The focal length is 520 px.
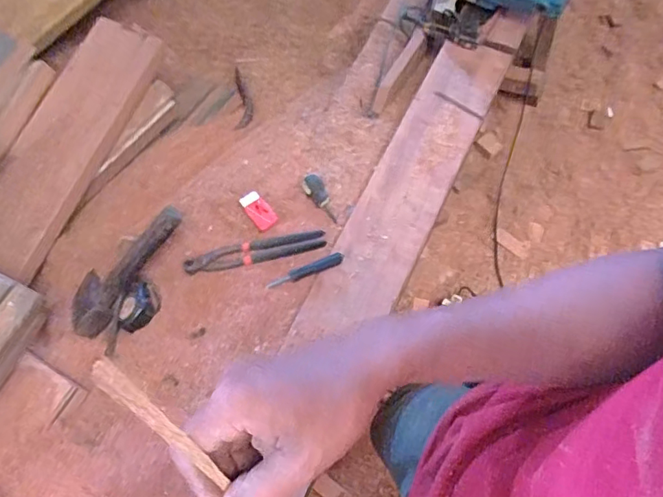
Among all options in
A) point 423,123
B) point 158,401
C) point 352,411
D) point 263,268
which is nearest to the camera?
point 352,411

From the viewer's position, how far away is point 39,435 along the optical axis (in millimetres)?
707

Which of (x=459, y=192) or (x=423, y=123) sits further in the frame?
(x=459, y=192)

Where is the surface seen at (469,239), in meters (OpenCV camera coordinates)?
(0.448, -0.030, 1.685)

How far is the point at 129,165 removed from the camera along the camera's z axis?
951mm

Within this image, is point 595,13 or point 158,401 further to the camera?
point 595,13

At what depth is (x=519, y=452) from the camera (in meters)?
0.342

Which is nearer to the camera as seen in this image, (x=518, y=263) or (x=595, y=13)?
(x=518, y=263)

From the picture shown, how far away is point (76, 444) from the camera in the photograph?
0.712 meters

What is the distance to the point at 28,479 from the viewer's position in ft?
2.224

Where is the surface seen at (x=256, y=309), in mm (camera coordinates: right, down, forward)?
(-114, 92, 785)

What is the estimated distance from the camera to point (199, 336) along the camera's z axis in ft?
2.608

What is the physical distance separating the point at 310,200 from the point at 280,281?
0.162 m

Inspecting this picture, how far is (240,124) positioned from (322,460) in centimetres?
88.8

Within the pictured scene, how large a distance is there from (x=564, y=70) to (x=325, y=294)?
5.135 ft

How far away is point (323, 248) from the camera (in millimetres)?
829

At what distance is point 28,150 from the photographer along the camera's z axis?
874mm

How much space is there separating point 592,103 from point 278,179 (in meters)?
1.518

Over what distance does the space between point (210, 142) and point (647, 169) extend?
1531 mm

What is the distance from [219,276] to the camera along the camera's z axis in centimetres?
82.6

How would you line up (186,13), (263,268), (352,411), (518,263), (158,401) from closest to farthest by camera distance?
(352,411) < (158,401) < (263,268) < (186,13) < (518,263)

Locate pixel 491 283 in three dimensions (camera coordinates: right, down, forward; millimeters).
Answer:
(495, 107, 1608)

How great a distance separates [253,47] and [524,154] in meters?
1.044
